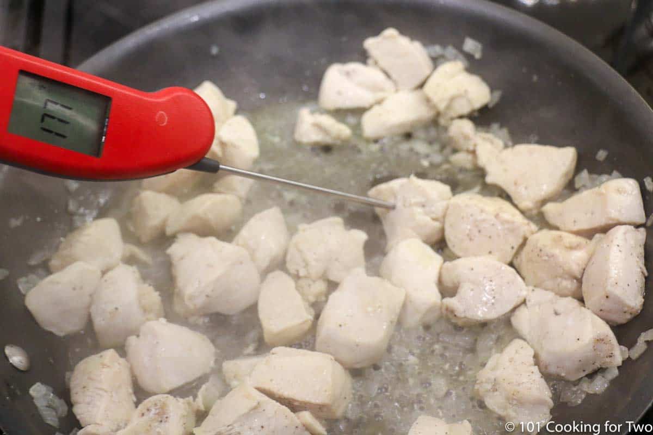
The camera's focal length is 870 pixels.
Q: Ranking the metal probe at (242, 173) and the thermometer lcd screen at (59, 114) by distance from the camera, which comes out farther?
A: The metal probe.
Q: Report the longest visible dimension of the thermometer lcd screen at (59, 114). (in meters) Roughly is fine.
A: 0.03 meters.
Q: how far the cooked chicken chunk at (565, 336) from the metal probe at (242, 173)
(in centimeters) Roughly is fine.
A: 15 centimeters.
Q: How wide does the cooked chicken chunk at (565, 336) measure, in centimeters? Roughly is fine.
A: 3 centimeters.
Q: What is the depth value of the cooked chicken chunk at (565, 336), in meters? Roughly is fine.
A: 0.35 meters.
